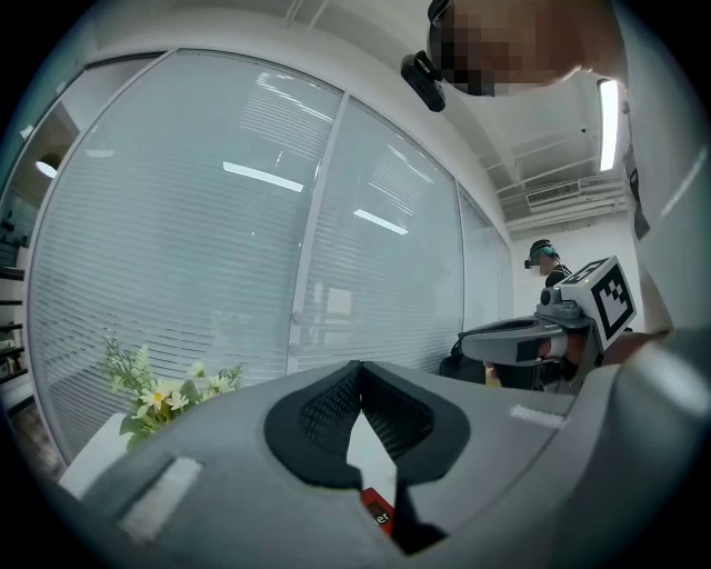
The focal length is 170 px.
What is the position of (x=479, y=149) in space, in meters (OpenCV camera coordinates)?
(1.815, -1.971, 1.749)

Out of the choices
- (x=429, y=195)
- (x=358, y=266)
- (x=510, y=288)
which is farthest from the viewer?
(x=510, y=288)

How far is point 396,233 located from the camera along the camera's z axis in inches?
29.48

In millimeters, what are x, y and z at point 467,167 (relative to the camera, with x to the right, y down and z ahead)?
(1301, -1359, 1531)

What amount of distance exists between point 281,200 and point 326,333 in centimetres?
46.7

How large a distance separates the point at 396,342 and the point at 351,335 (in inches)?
9.08

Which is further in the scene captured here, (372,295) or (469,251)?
(469,251)

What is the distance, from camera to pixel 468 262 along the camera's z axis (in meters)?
1.152

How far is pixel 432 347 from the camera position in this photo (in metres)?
0.836

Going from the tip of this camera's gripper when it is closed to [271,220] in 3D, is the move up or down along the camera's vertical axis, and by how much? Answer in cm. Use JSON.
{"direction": "up", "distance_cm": 24.6}

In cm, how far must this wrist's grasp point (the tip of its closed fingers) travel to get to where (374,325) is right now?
55.3

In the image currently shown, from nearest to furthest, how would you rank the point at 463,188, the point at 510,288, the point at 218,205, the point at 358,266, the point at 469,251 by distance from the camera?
the point at 218,205
the point at 358,266
the point at 469,251
the point at 463,188
the point at 510,288

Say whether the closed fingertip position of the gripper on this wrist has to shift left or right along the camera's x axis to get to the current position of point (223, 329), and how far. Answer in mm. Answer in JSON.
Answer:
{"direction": "left", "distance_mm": 372}

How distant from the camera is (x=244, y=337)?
40.8 centimetres

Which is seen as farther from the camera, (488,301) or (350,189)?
(488,301)

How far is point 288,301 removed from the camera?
0.484m

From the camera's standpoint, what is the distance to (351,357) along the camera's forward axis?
58.1 cm

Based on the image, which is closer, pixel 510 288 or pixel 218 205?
pixel 218 205

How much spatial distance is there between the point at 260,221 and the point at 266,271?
0.514ft

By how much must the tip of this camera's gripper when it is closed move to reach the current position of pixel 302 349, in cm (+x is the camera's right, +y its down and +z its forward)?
(-17.8, 15.9, 38.2)

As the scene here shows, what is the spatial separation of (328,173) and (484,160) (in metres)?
2.884

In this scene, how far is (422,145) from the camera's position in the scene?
99.3 centimetres

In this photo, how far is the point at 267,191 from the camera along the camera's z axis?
1.527 ft

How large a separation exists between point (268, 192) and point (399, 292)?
63.8 centimetres

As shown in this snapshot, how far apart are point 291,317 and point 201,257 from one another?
0.313 meters

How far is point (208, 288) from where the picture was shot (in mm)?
367

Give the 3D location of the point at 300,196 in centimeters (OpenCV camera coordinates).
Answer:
(-19.4, -29.8, 52.6)
